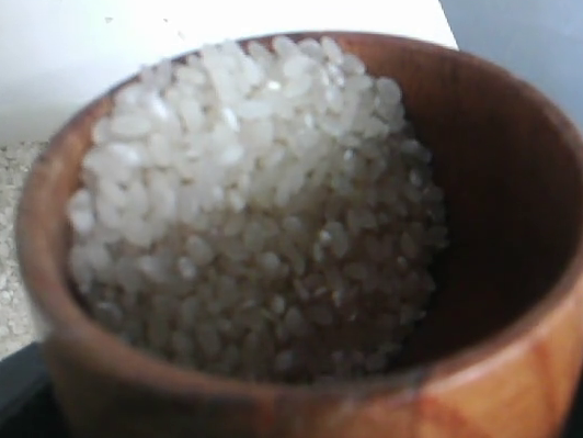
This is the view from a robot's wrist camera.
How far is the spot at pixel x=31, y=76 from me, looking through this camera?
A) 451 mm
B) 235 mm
B) 235 mm
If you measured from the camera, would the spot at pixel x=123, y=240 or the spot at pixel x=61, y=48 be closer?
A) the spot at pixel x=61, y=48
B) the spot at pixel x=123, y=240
B) the spot at pixel x=123, y=240
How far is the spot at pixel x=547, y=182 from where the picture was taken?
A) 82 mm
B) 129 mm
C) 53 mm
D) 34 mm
A) 82 mm
